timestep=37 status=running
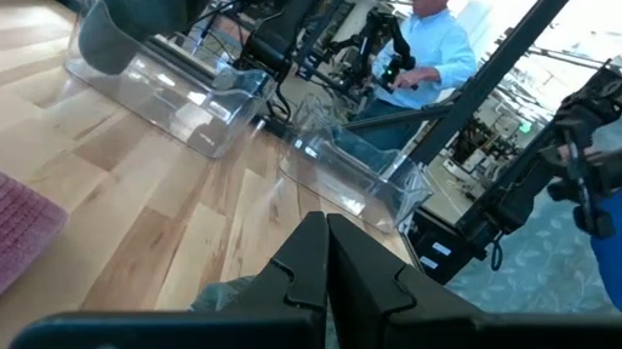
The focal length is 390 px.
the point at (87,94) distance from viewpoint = 43.2 cm
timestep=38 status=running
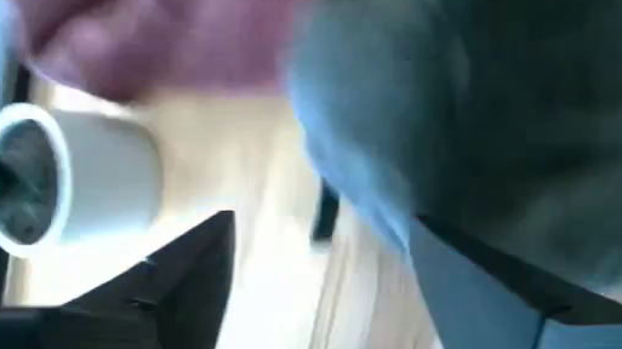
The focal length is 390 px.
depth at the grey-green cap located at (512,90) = 17.7 cm
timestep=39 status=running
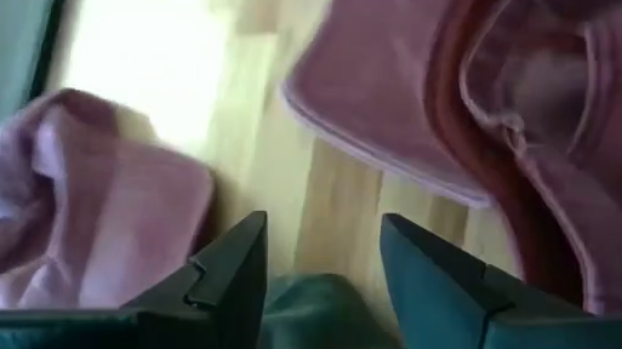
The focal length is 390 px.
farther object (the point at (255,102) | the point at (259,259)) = the point at (255,102)
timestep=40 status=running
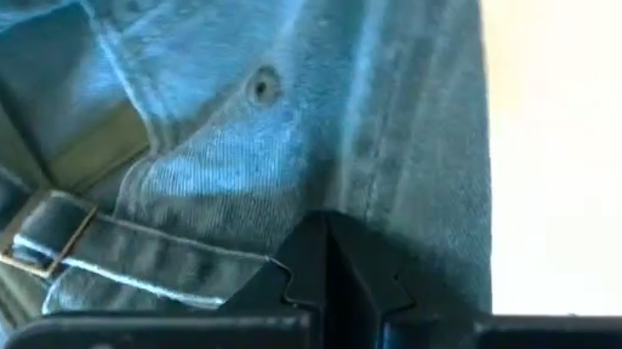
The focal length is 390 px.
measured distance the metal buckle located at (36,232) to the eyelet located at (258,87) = 7.0 cm
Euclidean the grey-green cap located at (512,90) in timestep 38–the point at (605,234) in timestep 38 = 7.2 cm
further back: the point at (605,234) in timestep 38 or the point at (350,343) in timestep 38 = the point at (350,343) in timestep 38
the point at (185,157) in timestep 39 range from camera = 27.2 cm
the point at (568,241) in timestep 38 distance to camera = 17.0 cm
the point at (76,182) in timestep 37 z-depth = 31.7 cm
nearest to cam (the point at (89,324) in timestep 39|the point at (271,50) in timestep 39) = the point at (89,324) in timestep 39
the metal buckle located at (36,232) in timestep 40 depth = 10.0 cm
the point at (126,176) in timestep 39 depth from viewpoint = 26.8 cm
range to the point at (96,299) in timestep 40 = 10.1 cm
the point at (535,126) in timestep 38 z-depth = 17.6 cm
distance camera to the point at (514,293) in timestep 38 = 6.8 cm
